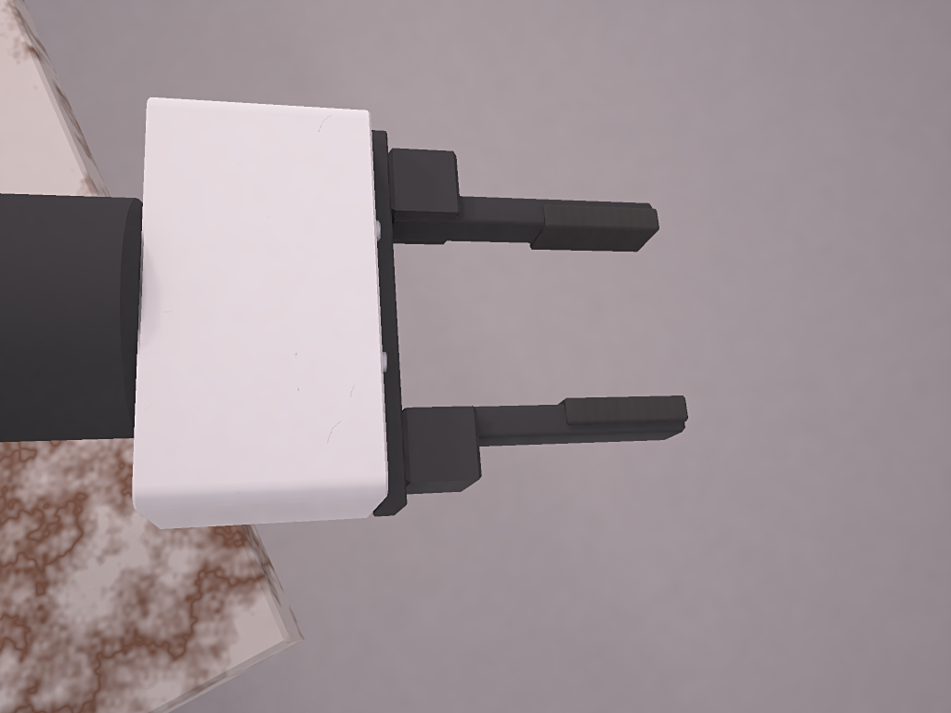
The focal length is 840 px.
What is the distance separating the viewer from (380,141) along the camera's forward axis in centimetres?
22.4

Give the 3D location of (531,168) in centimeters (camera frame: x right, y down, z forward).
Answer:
(8.4, -28.2, 125.9)

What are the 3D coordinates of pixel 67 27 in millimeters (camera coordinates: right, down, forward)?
(-651, -525, 1338)

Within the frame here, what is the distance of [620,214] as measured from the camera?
237 mm

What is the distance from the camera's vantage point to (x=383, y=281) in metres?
0.21

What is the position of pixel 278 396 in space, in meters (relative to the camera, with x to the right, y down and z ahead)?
(-0.043, 0.009, 0.185)

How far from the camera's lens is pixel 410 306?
119.9 cm

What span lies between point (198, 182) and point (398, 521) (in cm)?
95.5

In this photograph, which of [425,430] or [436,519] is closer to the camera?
[425,430]

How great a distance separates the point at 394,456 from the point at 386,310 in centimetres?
3.7

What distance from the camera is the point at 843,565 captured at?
3.582 ft

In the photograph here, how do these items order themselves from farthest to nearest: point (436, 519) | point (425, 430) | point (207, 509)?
point (436, 519), point (425, 430), point (207, 509)

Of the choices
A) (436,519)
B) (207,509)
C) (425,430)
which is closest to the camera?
(207,509)

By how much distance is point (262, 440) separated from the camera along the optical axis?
0.18 m

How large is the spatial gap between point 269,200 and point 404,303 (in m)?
1.00

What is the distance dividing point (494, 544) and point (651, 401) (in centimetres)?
91.3

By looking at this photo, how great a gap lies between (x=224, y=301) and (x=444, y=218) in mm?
66

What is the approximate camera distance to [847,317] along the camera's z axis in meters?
1.19

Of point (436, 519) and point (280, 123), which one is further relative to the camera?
point (436, 519)

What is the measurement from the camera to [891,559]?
109.4cm

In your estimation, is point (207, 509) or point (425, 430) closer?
point (207, 509)

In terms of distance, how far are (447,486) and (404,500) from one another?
0.054 feet

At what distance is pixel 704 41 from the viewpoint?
1.32 m
